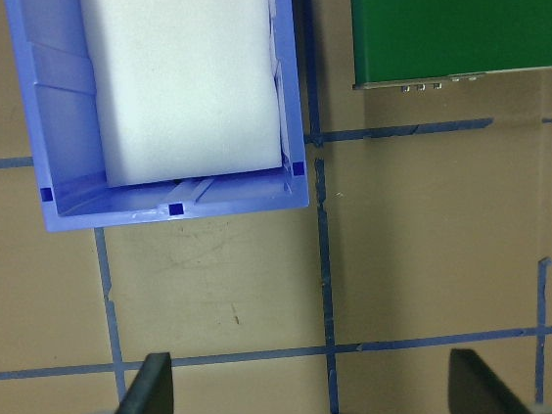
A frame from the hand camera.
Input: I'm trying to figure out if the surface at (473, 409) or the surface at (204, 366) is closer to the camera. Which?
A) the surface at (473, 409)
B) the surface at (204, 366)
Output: A
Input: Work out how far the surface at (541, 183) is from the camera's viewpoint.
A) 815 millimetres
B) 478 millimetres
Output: B
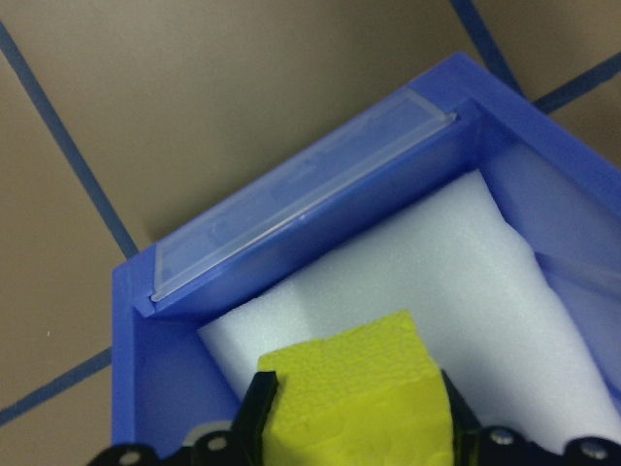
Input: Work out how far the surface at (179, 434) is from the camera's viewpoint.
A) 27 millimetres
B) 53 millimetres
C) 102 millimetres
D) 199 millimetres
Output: D
